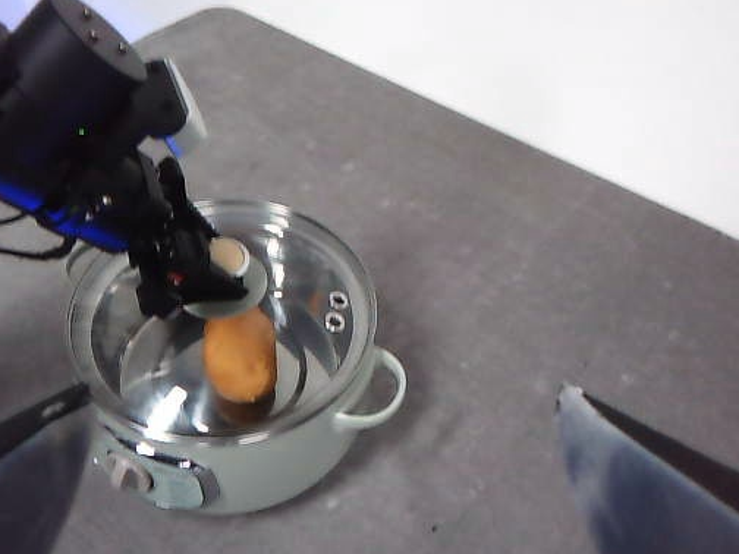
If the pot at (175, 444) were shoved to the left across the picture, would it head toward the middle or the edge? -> the edge
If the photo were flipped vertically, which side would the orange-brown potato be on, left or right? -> left
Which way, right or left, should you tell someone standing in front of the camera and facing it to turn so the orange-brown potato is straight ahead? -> right
